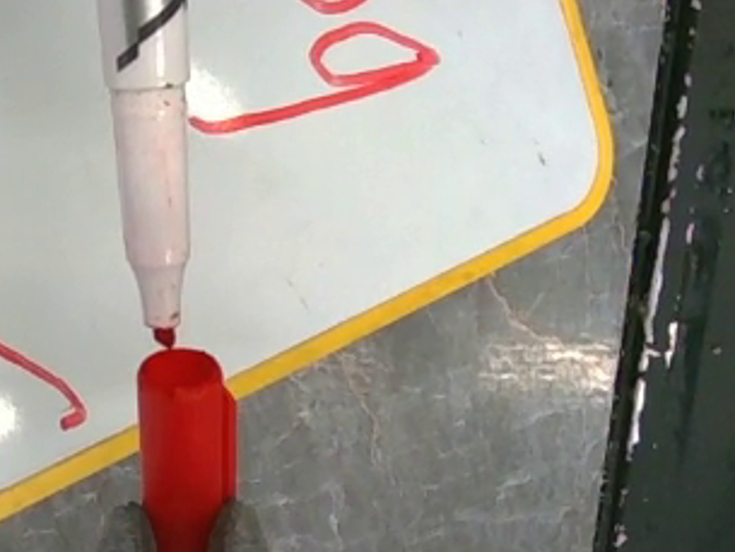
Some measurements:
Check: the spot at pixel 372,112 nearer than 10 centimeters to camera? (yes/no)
No
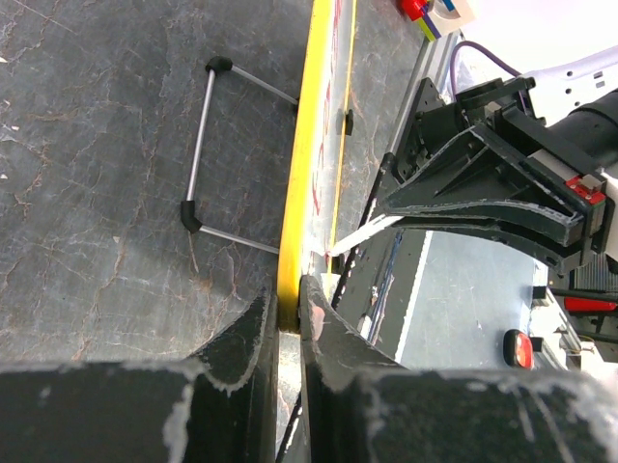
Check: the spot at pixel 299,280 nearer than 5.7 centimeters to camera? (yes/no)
No
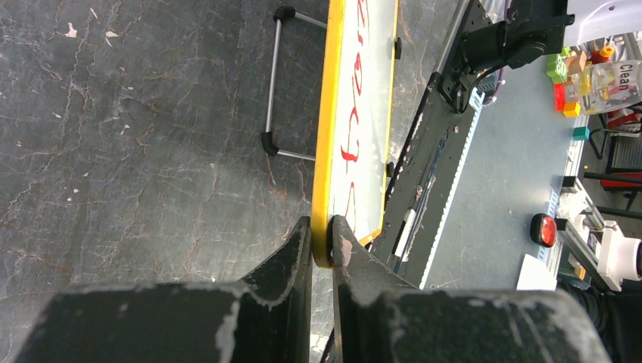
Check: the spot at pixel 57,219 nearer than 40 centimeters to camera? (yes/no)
Yes
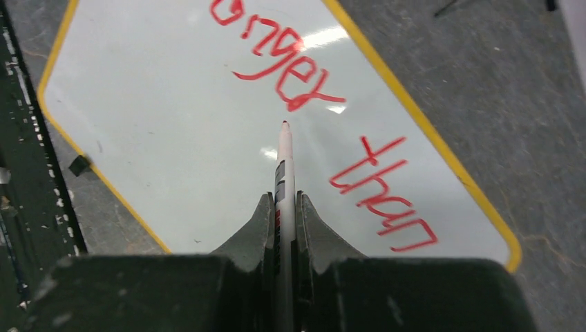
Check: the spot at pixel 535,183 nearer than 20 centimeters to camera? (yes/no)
No
